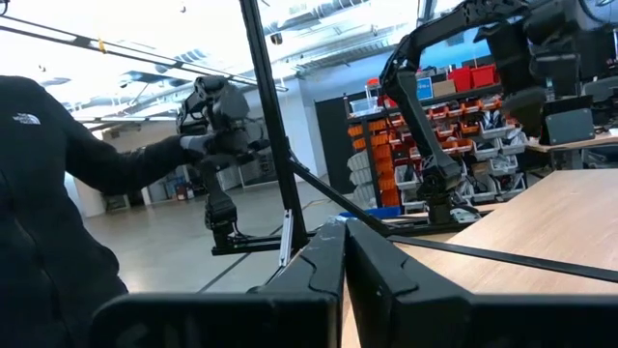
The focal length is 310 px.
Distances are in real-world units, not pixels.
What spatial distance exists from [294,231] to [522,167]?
207.7cm

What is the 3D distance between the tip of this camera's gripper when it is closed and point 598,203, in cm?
36.9

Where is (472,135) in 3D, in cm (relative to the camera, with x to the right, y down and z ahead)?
(119.4, -30.4, 228.5)

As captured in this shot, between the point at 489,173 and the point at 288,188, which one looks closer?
the point at 288,188

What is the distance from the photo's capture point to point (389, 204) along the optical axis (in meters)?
2.845

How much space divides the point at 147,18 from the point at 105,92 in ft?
5.905

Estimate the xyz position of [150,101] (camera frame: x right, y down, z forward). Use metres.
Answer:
(-2.684, -1.279, 5.217)

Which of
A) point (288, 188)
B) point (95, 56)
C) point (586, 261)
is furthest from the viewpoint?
point (95, 56)

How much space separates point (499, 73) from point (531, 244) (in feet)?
1.333

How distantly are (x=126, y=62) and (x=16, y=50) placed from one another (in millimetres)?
1113

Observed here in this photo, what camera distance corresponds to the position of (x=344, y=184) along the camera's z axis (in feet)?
15.617

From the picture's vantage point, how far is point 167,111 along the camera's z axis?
17.559ft

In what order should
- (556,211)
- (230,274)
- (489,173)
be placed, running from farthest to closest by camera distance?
(230,274), (489,173), (556,211)

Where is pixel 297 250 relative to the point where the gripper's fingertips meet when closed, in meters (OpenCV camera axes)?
(-0.043, 0.178, 0.727)

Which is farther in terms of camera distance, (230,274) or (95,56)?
(95,56)

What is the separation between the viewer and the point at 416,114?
0.733 metres

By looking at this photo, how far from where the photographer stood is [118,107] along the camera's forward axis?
5.079 m

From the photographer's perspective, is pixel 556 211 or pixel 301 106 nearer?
pixel 556 211

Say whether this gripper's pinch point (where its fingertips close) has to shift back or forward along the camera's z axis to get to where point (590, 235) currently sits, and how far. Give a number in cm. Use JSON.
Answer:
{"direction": "forward", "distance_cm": 15.5}

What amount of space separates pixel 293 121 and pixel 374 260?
5502mm

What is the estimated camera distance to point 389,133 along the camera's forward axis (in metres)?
2.734

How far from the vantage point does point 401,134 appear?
2641 millimetres

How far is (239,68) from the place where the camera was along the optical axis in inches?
208.03

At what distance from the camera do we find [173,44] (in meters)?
4.365

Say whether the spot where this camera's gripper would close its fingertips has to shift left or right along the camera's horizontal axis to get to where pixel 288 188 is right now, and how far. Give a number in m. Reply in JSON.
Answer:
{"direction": "left", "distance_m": 0.068}

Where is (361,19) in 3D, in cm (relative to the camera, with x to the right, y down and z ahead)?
(79.4, -242.0, 478.6)

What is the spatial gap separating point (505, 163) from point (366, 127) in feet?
3.710
